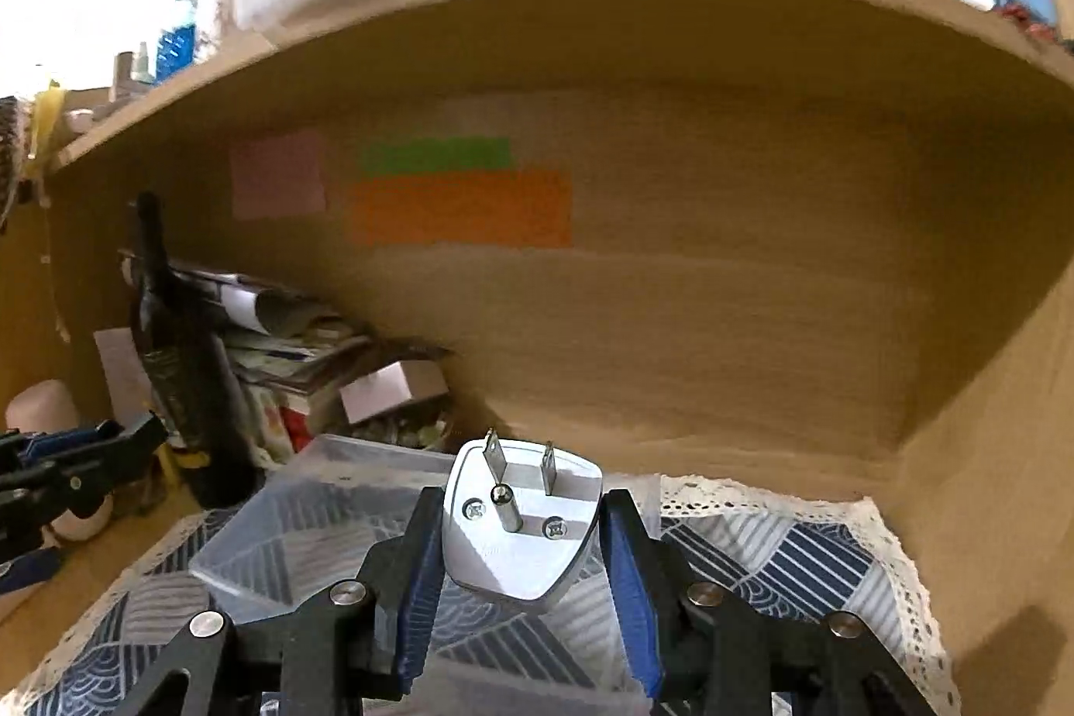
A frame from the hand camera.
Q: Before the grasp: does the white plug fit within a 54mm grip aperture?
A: Yep
